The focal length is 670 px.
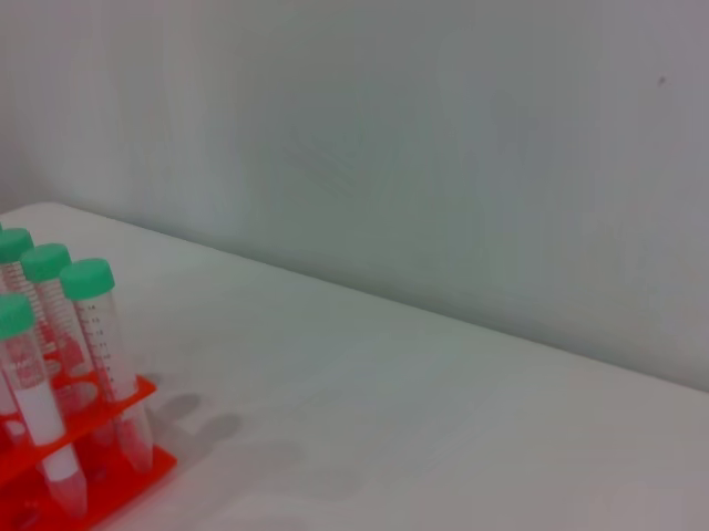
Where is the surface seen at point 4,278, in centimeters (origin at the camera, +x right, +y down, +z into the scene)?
(-18.7, 0.6, 35.6)

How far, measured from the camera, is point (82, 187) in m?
0.71

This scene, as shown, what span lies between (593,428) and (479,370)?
80mm

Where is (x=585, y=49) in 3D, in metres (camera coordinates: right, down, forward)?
(0.121, -0.118, 0.367)

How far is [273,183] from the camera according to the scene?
543 millimetres

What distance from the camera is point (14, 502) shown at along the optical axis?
0.32m

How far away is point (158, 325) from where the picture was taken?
1.667ft

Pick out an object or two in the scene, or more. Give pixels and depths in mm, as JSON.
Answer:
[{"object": "rack", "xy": [120, 455], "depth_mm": 358}]

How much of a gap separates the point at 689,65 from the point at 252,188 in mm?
339

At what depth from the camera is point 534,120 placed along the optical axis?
0.40 metres

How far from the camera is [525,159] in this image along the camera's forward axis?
1.354 ft

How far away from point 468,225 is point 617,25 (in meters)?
0.15

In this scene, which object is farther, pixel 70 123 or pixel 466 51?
pixel 70 123

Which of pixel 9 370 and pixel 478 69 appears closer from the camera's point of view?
pixel 9 370

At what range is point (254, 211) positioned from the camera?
0.57 meters

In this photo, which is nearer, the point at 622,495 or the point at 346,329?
the point at 622,495

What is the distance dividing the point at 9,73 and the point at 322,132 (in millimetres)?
402

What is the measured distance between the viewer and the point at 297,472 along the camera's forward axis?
35.8 cm
